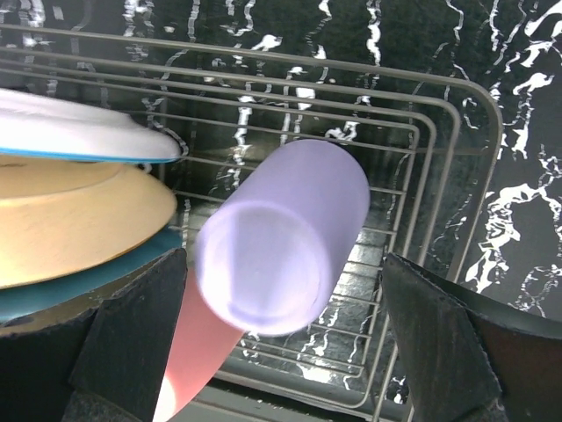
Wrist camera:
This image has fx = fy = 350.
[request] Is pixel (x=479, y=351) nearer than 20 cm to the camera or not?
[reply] Yes
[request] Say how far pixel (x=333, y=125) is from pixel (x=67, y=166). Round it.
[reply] 18 cm
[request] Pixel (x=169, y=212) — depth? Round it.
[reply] 23 cm
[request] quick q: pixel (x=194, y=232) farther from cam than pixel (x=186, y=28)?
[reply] Yes
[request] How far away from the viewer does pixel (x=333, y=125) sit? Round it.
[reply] 26 cm
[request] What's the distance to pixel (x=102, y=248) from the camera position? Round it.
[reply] 17 cm
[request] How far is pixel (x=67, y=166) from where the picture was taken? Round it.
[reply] 21 cm
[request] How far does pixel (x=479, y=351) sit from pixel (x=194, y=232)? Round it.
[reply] 27 cm
